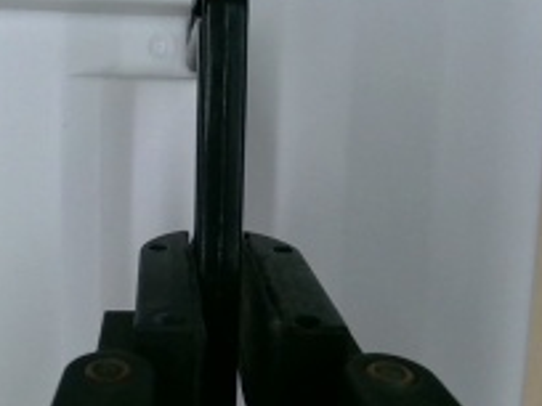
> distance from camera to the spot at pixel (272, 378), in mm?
78
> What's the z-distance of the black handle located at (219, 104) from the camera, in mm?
89
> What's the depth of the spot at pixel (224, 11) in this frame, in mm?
87
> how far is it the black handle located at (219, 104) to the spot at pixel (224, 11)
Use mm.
13
